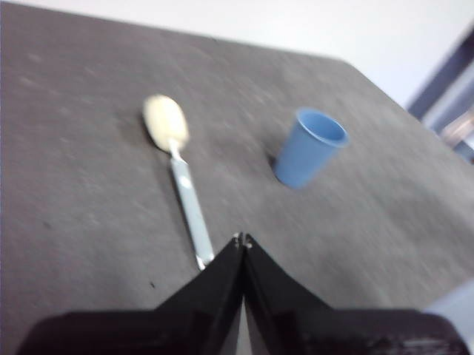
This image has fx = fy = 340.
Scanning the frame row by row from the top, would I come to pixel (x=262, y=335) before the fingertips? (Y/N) N.
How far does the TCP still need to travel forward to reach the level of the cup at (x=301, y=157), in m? About 0.362 m, forward only.
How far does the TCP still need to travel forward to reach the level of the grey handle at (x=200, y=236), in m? About 0.223 m, forward only.
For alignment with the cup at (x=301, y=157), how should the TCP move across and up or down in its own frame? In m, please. You'd move 0.088 m to the right and 0.073 m down.
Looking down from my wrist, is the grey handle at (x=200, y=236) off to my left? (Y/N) Y
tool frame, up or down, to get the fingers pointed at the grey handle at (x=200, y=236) Go down.
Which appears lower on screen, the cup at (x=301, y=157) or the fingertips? The fingertips are lower in the image.
